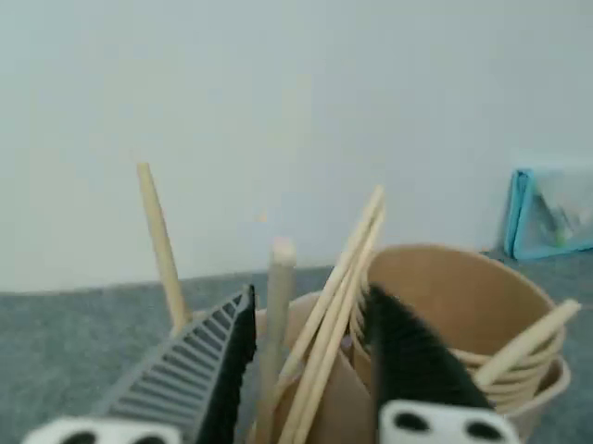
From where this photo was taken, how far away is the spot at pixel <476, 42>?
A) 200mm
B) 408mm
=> B)
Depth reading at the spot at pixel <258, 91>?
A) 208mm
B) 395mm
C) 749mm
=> B)
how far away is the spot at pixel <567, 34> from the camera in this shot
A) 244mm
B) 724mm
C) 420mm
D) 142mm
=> C)
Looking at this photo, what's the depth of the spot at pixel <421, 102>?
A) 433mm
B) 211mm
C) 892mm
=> A)
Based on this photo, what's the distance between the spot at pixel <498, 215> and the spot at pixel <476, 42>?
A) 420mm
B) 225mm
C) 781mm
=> B)
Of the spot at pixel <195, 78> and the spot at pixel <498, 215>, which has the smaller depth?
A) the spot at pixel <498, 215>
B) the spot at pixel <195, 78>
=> B)
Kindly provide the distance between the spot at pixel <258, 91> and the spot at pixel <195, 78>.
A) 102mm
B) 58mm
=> B)
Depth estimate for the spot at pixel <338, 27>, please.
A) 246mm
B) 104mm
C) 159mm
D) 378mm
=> D)
